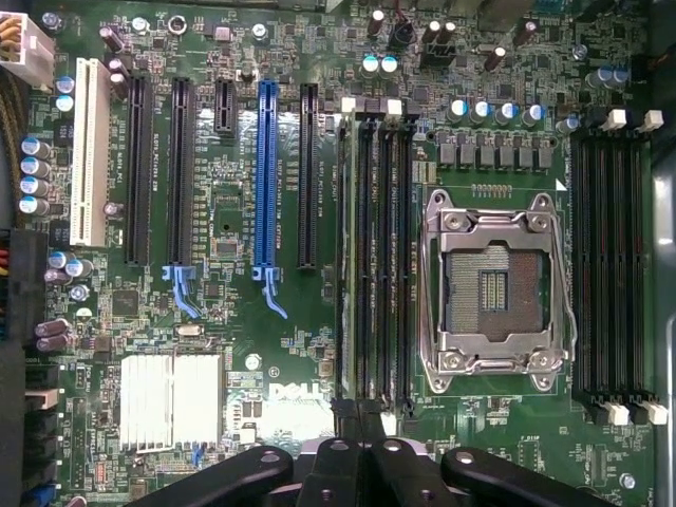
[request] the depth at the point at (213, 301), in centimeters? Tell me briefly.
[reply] From where the picture was taken, the point at (213, 301) is about 20.6 centimetres away.
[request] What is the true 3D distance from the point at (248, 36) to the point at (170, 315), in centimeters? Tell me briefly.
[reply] From the point at (248, 36) to the point at (170, 315) it is 14.7 centimetres.
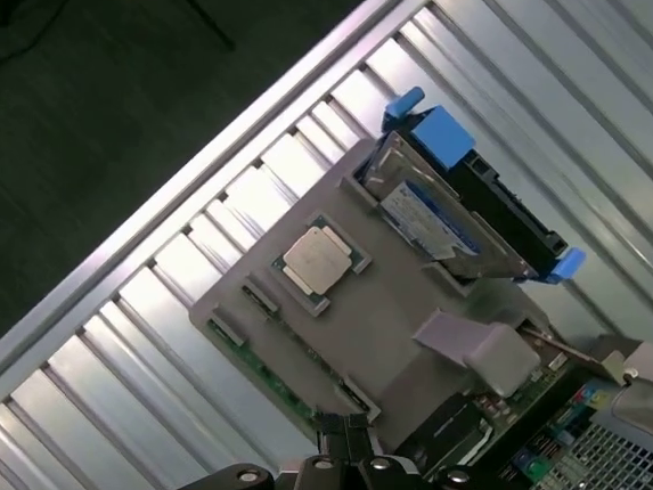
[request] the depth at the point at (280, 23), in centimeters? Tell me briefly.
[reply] From where the picture was taken, the point at (280, 23) is about 125.9 centimetres away.
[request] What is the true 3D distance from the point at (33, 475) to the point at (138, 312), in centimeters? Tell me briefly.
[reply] From the point at (33, 475) to the point at (138, 312) it is 15.5 centimetres.
